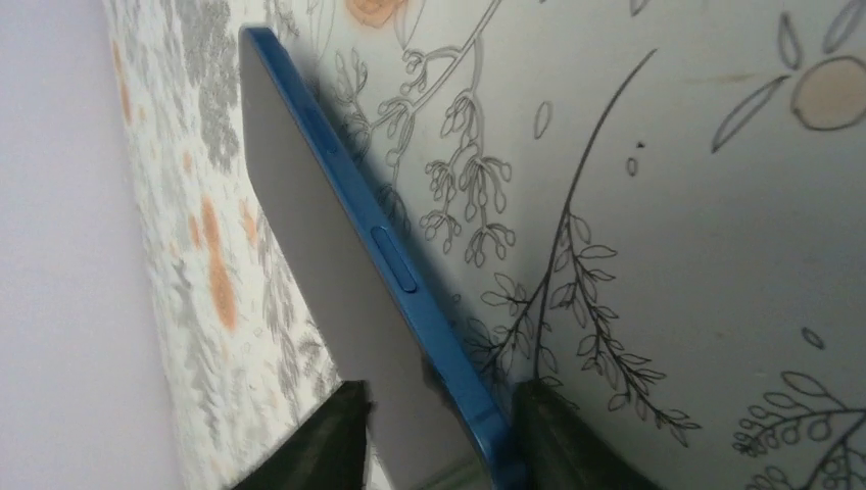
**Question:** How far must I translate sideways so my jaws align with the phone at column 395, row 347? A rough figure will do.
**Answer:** 1 cm to the left

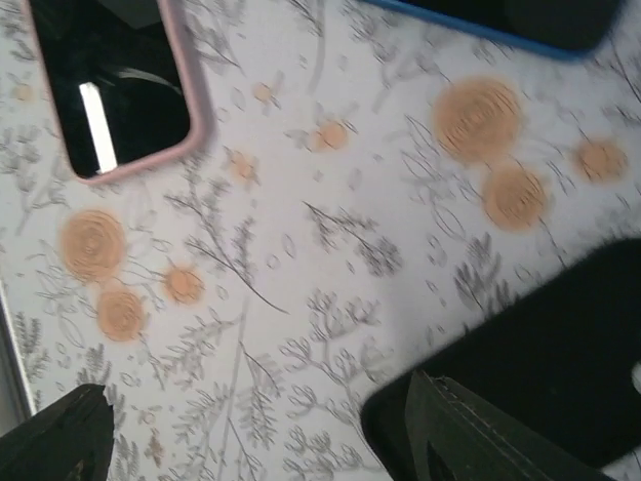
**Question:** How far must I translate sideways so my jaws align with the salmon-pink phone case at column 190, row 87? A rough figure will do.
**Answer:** 4 cm to the left

